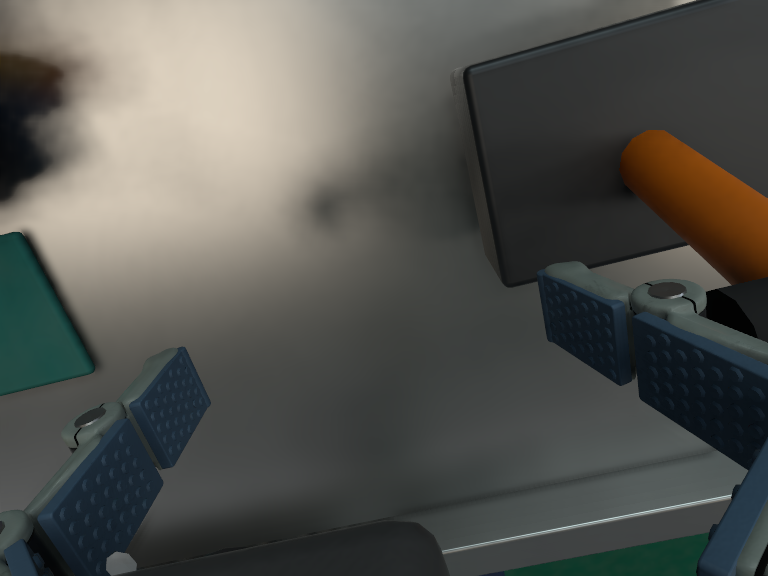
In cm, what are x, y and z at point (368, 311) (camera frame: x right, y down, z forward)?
(-1.0, 1.5, 32.4)

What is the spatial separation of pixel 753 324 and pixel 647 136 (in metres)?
0.114

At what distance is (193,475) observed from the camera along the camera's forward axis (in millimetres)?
373

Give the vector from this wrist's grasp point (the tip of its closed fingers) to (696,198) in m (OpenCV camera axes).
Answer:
(0.105, -0.045, 0.001)

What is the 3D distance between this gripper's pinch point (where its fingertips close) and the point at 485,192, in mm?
89

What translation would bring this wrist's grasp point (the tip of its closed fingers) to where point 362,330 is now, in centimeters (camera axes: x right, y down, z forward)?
(-1.4, 1.3, 15.8)

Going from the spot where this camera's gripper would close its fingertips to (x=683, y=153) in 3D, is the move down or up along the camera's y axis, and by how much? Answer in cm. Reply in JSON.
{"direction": "up", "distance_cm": 6.5}

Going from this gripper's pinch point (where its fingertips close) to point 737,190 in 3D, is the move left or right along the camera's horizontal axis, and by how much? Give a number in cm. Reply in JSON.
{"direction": "right", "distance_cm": 11.4}

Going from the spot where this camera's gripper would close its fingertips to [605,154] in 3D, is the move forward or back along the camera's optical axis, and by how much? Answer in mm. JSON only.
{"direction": "forward", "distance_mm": 44}

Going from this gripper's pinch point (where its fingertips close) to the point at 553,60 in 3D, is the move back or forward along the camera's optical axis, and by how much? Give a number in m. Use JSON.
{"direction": "forward", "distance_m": 0.030}

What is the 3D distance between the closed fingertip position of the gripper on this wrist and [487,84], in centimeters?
11.0

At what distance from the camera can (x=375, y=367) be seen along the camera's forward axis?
34.0 cm

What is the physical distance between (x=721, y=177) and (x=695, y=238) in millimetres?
23

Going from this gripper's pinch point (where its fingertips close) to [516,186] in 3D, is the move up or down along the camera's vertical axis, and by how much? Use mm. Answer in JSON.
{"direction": "up", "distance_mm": 59}

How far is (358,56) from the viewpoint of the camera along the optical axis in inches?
10.61

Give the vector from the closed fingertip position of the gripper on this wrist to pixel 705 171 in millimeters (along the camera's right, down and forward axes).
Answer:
(112, -55, 6)

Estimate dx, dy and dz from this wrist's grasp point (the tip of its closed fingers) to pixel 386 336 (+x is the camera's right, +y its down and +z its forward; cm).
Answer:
(0.1, 1.7, 15.9)

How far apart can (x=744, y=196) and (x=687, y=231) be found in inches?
0.76

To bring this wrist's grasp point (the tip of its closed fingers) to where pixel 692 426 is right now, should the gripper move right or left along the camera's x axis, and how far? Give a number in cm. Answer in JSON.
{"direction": "right", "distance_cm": 6.7}

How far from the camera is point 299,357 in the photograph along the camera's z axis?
33.7 centimetres
